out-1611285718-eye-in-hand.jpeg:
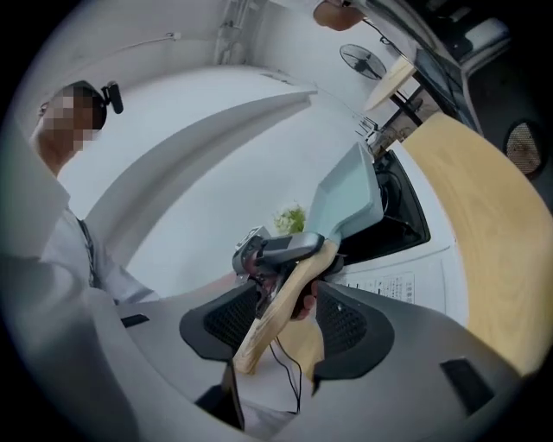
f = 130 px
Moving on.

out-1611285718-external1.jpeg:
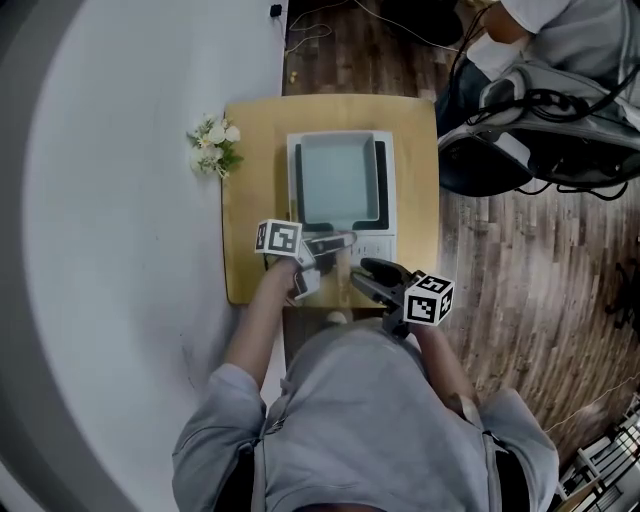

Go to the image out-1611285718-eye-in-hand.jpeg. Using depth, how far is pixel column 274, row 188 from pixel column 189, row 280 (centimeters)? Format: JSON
{"result_cm": 52.2}
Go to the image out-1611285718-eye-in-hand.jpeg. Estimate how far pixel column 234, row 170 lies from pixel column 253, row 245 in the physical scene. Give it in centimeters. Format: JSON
{"result_cm": 50.9}
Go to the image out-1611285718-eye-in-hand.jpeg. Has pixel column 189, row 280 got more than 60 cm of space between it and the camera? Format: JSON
{"result": false}
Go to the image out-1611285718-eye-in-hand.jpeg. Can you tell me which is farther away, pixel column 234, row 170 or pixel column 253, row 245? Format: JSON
{"result": "pixel column 234, row 170"}
